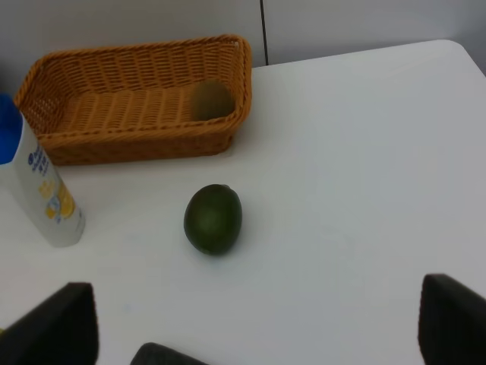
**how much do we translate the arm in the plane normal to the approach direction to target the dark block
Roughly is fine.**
left by 59 mm, down by 204 mm

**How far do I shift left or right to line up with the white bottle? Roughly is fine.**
left by 176 mm

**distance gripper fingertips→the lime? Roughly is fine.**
about 311 mm

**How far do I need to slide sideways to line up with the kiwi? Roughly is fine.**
left by 27 mm

